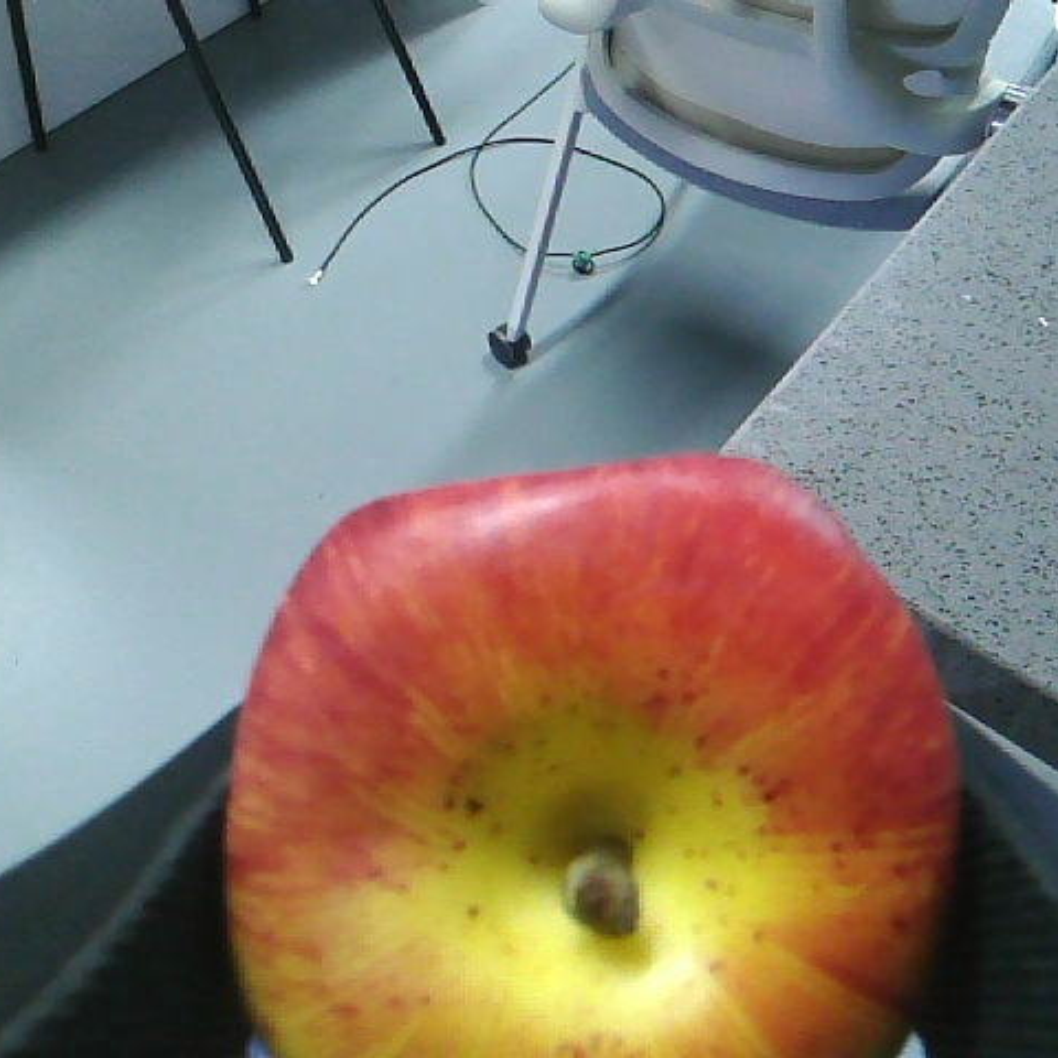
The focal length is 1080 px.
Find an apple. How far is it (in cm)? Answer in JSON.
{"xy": [594, 664], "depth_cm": 8.7}
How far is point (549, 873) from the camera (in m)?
0.088
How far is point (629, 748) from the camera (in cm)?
8.8
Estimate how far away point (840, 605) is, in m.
0.092
